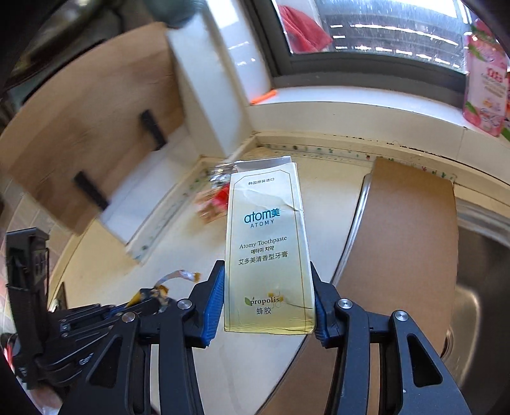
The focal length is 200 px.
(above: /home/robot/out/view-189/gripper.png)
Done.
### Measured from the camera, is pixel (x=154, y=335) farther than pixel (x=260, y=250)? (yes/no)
no

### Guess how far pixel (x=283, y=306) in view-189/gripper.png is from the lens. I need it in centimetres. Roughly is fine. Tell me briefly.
Looks like 9 centimetres.

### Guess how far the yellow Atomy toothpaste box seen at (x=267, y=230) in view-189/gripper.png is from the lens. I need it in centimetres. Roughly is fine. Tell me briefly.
12 centimetres.

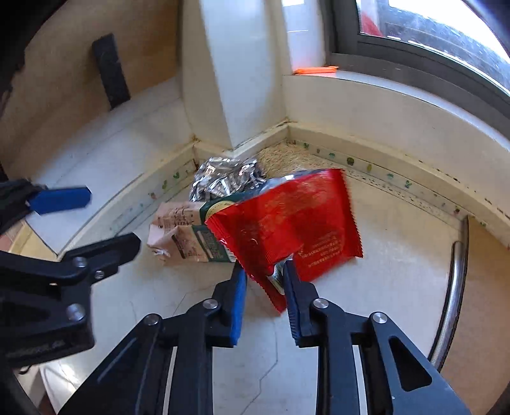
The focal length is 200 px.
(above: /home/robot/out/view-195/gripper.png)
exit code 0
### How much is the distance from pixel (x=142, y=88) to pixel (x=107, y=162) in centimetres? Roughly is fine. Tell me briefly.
Approximately 10 centimetres.

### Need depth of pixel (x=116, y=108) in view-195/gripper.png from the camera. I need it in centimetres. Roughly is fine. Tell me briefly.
Roughly 15 centimetres from the viewpoint.

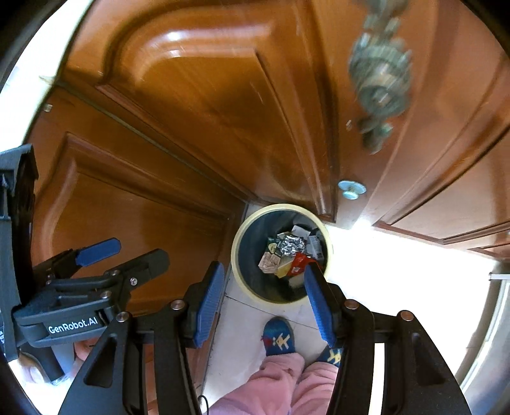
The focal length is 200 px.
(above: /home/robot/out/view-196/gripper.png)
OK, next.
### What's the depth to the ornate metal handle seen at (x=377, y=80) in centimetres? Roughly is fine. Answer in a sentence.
I'd say 7 centimetres.

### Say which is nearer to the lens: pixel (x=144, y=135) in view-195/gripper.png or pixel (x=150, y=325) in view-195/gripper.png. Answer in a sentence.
That would be pixel (x=150, y=325) in view-195/gripper.png.

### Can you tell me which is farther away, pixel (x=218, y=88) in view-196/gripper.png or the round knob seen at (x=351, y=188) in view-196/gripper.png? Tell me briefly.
The round knob seen at (x=351, y=188) in view-196/gripper.png, by depth.

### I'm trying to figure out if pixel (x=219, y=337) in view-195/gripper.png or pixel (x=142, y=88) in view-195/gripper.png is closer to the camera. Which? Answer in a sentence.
Pixel (x=219, y=337) in view-195/gripper.png is closer to the camera.

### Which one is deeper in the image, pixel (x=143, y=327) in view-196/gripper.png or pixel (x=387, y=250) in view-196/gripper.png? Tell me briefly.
Pixel (x=387, y=250) in view-196/gripper.png, I'd say.

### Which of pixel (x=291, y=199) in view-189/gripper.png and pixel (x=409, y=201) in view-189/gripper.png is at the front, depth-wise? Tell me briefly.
Pixel (x=291, y=199) in view-189/gripper.png, by the look of it.

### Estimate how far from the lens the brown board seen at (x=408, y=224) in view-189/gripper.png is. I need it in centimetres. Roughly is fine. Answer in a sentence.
It's 21 centimetres away.

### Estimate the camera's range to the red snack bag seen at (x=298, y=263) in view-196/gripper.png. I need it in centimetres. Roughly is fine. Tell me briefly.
Somewhere near 56 centimetres.

